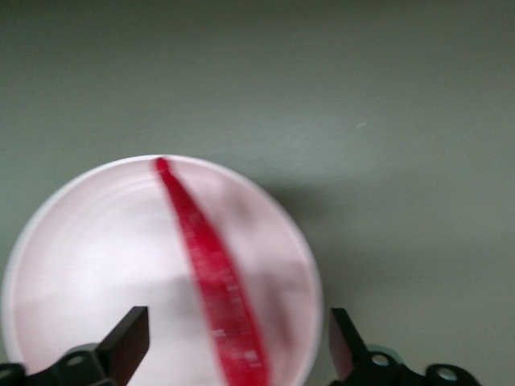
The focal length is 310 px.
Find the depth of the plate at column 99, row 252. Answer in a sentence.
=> Looking through the camera, the plate is about 212 mm away.
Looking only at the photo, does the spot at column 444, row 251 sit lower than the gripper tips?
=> No.
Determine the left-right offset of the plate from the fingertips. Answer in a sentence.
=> The off-center distance of the plate from the gripper centerline is 100 mm to the left.
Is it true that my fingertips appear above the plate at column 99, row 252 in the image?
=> No.
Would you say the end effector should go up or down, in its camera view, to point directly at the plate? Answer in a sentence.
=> In the camera picture, the jaws need to travel toward the plate by going up.
